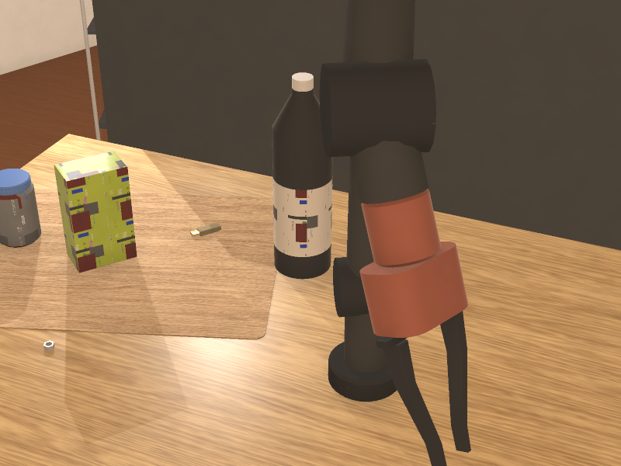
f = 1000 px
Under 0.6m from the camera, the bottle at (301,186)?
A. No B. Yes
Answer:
A
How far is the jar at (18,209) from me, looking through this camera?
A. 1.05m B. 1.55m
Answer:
B
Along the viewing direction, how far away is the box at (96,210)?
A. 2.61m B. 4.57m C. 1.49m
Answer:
C
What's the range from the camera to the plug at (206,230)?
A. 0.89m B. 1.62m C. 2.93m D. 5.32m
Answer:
B
